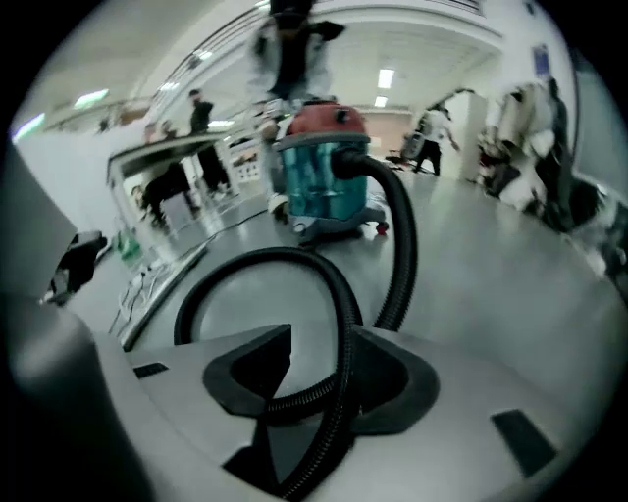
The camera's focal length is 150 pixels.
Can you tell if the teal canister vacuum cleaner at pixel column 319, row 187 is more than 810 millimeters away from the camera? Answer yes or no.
No
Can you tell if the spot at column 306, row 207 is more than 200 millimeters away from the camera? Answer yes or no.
Yes
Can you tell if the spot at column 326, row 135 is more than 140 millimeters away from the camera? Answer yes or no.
Yes
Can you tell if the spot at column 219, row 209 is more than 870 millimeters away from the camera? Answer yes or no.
Yes
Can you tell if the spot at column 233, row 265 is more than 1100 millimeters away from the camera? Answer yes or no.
No
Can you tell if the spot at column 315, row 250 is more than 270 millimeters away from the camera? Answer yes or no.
Yes
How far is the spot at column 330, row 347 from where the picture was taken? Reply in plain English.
Along the camera's viewing axis, the spot at column 330, row 347 is 248 millimeters out.
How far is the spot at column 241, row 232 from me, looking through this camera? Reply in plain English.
The distance between the lens and the spot at column 241, row 232 is 696 millimeters.
